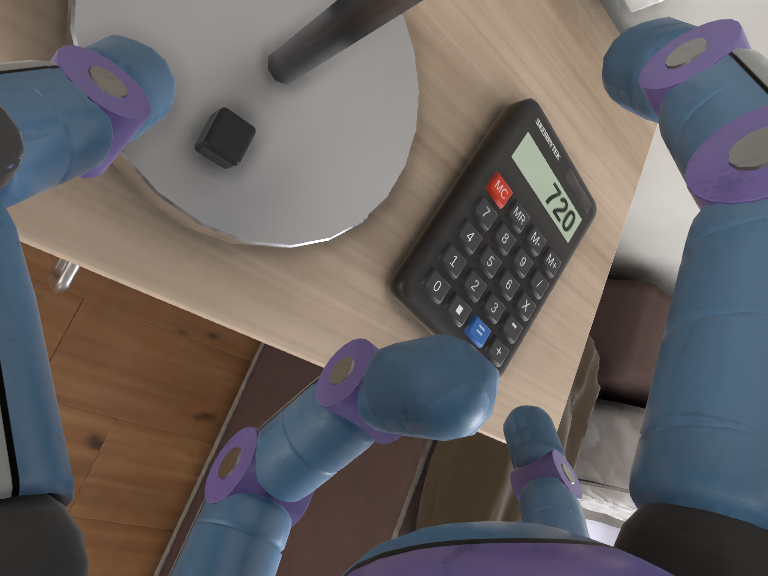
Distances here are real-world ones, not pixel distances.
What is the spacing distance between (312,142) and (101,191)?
0.264 ft

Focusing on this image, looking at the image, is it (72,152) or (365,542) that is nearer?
(72,152)

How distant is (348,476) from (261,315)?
0.549 metres

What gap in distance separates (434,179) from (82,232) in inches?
6.70

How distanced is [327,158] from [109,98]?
110 mm

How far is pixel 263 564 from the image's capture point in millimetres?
117

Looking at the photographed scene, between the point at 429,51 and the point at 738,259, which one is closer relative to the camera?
the point at 738,259

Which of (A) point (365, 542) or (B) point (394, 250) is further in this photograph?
(A) point (365, 542)

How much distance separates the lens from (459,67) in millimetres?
274

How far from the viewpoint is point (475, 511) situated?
21.84 inches

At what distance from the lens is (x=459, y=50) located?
27.3cm

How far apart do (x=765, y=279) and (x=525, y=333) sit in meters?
0.250

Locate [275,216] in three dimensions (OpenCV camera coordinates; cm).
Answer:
(-4.3, -2.8, 19.4)

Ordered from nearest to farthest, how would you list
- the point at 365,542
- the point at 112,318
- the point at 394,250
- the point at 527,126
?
the point at 394,250 < the point at 527,126 < the point at 365,542 < the point at 112,318

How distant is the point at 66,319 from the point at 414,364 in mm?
997

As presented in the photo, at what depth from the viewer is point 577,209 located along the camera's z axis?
1.047 ft

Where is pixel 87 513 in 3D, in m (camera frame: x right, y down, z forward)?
(-0.573, 0.436, 0.949)

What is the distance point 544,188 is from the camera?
0.298 m

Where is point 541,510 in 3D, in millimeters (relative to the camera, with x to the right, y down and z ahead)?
(55, 77, 170)

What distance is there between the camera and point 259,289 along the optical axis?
0.216 meters

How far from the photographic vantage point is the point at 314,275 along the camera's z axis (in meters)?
0.231

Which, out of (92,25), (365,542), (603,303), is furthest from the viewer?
(603,303)

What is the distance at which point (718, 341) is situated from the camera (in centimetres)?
5.9
